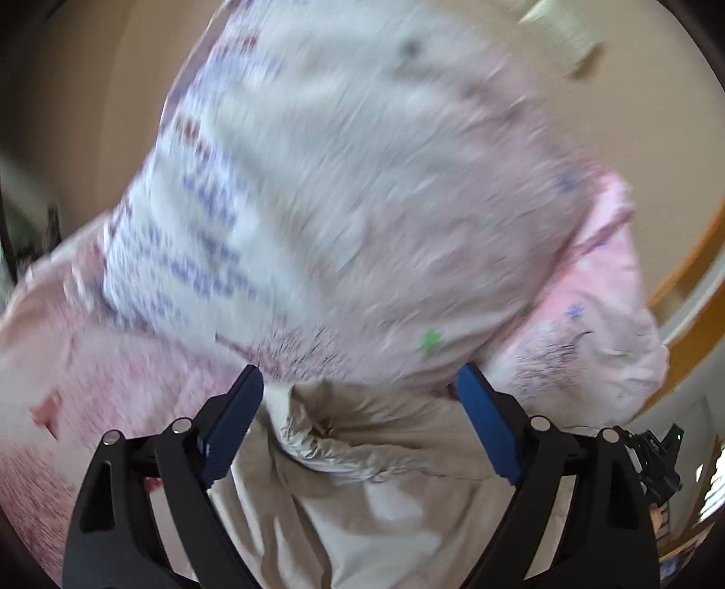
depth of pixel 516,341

about 0.329 m

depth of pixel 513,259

about 0.252 m

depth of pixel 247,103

about 0.163 m

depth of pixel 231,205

about 0.185 m

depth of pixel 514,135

about 0.184 m

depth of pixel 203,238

about 0.187 m

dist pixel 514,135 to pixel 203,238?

about 0.270 m

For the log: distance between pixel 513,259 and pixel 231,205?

about 0.263 m

